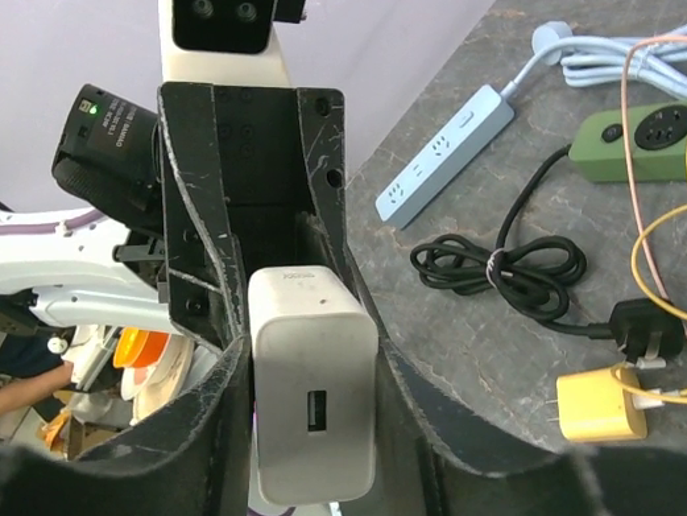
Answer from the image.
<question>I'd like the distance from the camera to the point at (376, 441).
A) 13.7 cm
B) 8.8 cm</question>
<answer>A) 13.7 cm</answer>
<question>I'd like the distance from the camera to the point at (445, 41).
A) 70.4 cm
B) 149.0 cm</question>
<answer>A) 70.4 cm</answer>
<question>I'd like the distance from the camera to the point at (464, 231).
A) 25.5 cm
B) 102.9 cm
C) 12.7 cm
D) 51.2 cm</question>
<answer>D) 51.2 cm</answer>
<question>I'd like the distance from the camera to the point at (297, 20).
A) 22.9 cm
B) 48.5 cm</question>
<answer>A) 22.9 cm</answer>
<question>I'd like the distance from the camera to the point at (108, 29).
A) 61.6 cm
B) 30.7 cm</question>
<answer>A) 61.6 cm</answer>
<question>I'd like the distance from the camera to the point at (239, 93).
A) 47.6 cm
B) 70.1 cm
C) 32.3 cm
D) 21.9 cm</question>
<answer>D) 21.9 cm</answer>
